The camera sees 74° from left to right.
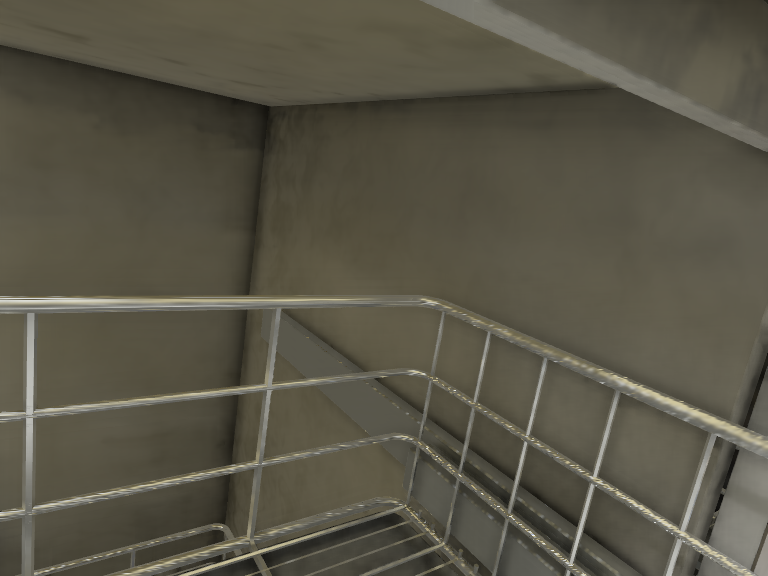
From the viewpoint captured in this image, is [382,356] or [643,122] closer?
[643,122]

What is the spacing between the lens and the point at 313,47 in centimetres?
28.1

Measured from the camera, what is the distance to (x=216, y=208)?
1.994ft

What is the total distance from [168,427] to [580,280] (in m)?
0.56

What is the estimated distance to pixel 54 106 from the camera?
49.4 centimetres

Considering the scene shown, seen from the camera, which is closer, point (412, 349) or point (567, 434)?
point (567, 434)

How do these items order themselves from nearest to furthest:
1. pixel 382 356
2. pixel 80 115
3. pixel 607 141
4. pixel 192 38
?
pixel 607 141 → pixel 192 38 → pixel 382 356 → pixel 80 115

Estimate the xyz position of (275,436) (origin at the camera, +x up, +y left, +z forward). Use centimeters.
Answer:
(-17.3, 12.6, 58.9)

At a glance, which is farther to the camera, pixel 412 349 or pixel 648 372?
pixel 412 349

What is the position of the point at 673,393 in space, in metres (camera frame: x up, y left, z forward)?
(-0.048, -0.132, 0.231)

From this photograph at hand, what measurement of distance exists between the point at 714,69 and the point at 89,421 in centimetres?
66.2

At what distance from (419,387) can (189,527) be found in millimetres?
508

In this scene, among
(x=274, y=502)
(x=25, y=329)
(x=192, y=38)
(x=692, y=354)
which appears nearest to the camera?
(x=25, y=329)

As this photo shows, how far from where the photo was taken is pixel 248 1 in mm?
217

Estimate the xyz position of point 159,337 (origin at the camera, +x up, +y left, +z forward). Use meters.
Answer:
(-0.060, 0.270, 0.610)

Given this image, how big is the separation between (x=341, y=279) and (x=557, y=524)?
10.83 inches

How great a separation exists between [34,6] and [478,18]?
31.5 centimetres

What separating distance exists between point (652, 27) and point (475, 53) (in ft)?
0.46

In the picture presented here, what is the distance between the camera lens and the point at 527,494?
0.958 ft

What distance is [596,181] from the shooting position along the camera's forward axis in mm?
262

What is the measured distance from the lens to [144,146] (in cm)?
54.7

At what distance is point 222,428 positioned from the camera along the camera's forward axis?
0.69 meters

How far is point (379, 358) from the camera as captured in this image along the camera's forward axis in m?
0.42
